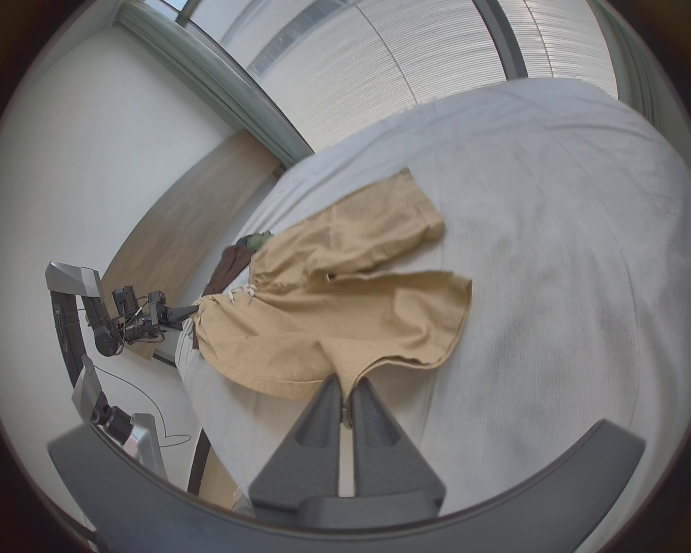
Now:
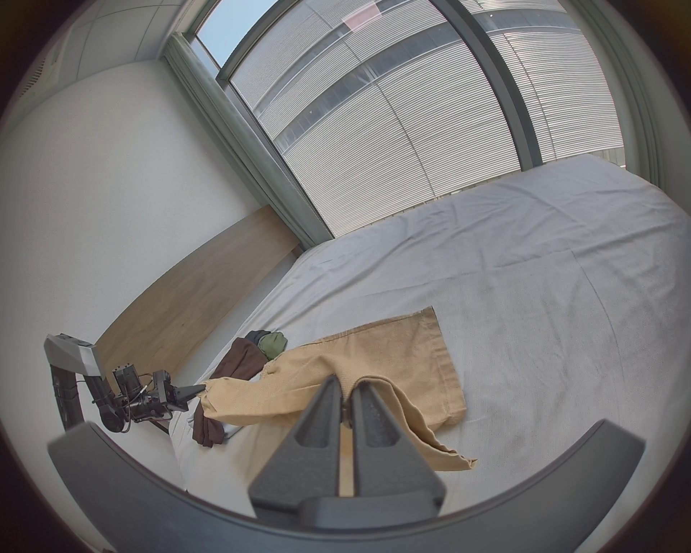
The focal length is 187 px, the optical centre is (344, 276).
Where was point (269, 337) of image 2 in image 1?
[256, 236]
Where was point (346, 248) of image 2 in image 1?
[326, 155]
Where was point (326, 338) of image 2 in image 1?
[309, 217]
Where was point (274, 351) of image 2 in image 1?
[261, 243]
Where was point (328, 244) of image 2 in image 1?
[309, 159]
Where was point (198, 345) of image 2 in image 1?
[191, 272]
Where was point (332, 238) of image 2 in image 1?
[313, 153]
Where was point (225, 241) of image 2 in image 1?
[204, 169]
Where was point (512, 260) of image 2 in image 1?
[485, 131]
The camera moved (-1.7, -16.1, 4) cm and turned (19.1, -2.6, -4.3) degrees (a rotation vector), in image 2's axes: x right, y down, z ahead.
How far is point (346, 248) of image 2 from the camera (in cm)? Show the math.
In image 1: (326, 155)
Lens distortion: too large to triangulate
Depth ≈ 100.8 cm
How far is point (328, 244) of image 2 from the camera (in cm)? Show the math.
In image 1: (309, 159)
Lens distortion: too large to triangulate
Depth ≈ 126.3 cm
